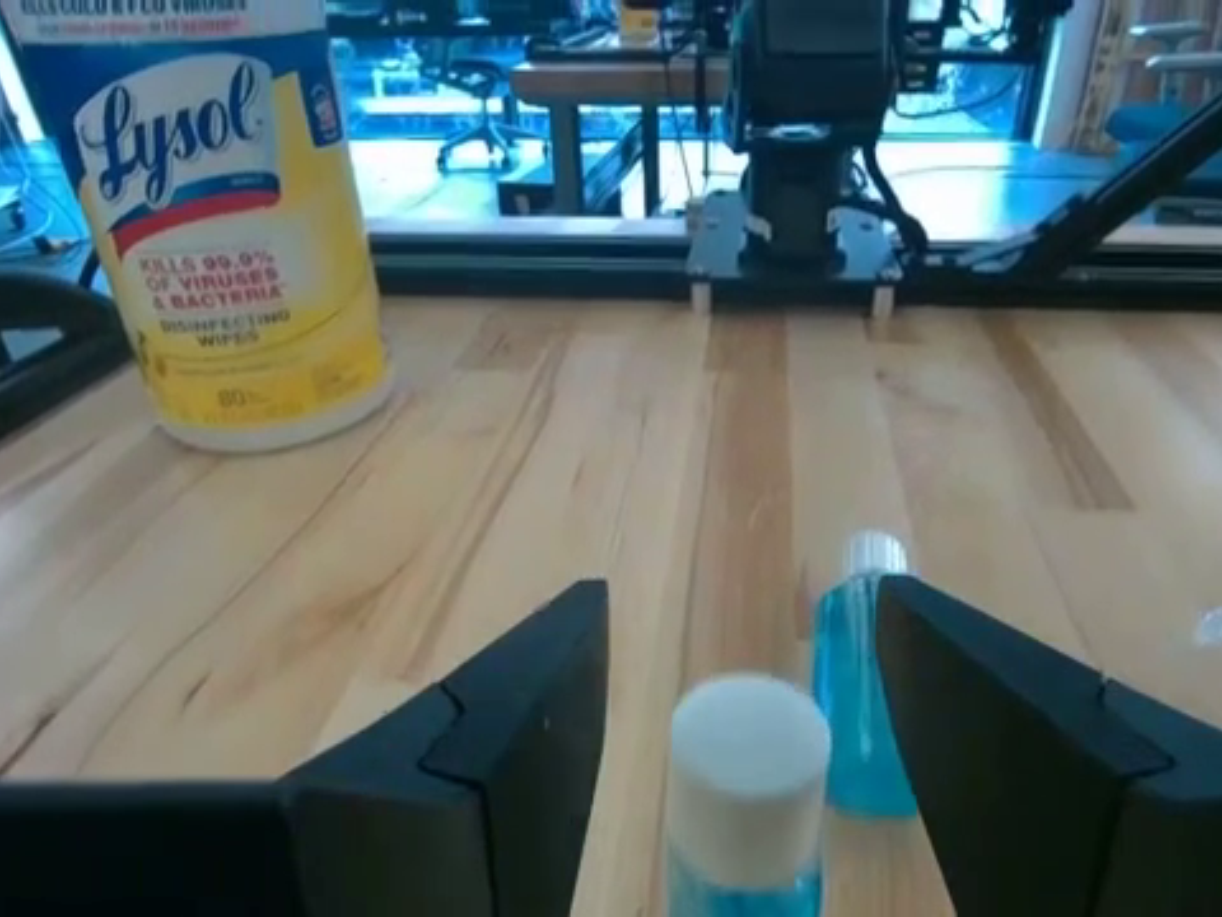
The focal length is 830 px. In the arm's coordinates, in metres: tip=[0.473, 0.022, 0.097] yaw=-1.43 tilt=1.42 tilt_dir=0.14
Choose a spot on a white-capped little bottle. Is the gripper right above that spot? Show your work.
White-capped little bottle: at (747, 780)
Going straight down, the gripper lands at: (750, 701)
Offset right in the image ≈ -0.001 m
Offset up in the image ≈ -0.013 m
Image right, in the arm's axes = (cos(yaw), sin(yaw)) = (cos(-1.43), sin(-1.43)) = (0.140, -0.990)
Image up, in the arm's axes = (-sin(yaw), cos(yaw)) = (0.990, 0.140)
Move = offset right × image right + offset up × image up = -0.001 × (0.140, -0.990) + (-0.013) × (0.990, 0.140) = (-0.013, -0.001) m
Target = tip + move = (0.473, 0.022) + (-0.013, -0.001) = (0.460, 0.021) m
Length of the move = √((-0.013)² + (-0.001)²) = 0.013 m
Lined up (within 0.02 m)? 0.013 < 0.02, so yes
